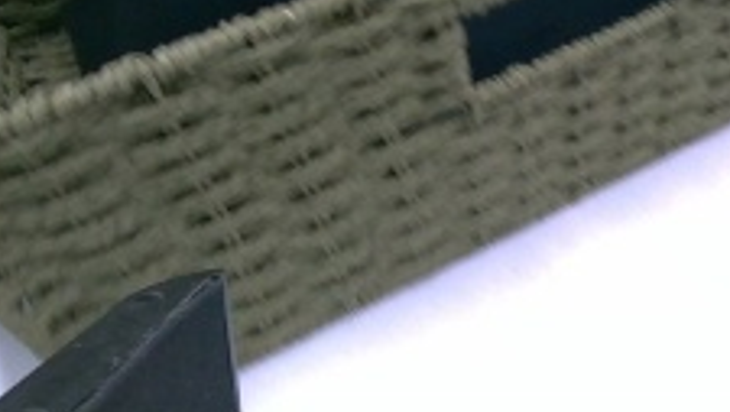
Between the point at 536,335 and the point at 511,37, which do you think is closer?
the point at 536,335

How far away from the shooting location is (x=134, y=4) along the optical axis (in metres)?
0.395

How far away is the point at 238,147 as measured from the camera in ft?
0.652

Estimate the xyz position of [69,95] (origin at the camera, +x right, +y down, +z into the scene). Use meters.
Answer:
(-0.065, -0.025, 0.174)

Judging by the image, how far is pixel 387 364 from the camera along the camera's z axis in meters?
0.244

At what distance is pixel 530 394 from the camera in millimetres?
224

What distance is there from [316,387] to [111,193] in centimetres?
9.5

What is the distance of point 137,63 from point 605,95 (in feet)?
0.495

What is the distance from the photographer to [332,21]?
0.187m

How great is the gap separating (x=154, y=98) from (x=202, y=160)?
0.022 m

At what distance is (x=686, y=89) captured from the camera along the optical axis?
10.14 inches

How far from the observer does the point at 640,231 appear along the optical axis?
0.257m

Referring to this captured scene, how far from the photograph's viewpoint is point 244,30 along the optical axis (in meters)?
0.180

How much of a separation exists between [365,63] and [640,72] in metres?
0.108

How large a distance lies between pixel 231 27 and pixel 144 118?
0.100ft

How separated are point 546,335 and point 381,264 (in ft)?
0.206

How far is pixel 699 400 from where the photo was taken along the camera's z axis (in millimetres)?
208

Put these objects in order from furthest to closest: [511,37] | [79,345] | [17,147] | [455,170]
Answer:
[511,37] > [455,170] > [17,147] > [79,345]

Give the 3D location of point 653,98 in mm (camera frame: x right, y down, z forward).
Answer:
(108, -40, 254)

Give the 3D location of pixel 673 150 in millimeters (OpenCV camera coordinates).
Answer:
(128, -23, 279)

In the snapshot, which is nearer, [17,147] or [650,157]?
[17,147]

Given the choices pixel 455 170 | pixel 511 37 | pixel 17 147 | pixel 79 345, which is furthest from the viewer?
pixel 511 37
